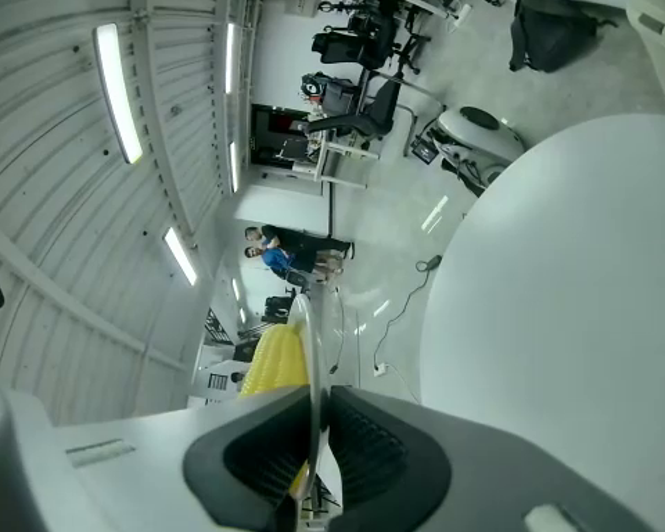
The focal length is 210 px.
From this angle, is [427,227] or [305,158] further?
[305,158]

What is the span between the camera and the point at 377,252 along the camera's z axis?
84.62 inches

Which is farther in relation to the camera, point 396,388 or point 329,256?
point 329,256

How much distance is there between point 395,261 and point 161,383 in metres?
3.877

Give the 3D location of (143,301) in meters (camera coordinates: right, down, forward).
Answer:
(-2.481, 0.413, 2.110)

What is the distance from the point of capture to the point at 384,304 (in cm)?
181.5

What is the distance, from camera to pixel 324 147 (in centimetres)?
229.4

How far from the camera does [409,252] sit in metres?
1.568

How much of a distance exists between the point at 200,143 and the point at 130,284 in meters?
2.522

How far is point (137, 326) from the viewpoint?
1.984 meters

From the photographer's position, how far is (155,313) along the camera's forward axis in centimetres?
239.1

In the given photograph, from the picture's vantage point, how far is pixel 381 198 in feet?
7.296

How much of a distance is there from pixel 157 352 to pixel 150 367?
0.323m

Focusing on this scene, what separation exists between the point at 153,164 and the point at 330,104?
2.265m

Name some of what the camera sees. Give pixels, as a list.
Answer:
- white disc [599,323]

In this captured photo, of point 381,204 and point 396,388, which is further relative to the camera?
point 381,204

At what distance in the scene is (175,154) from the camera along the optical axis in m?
2.316

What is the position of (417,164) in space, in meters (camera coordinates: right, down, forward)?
(0.707, -0.854, 1.599)
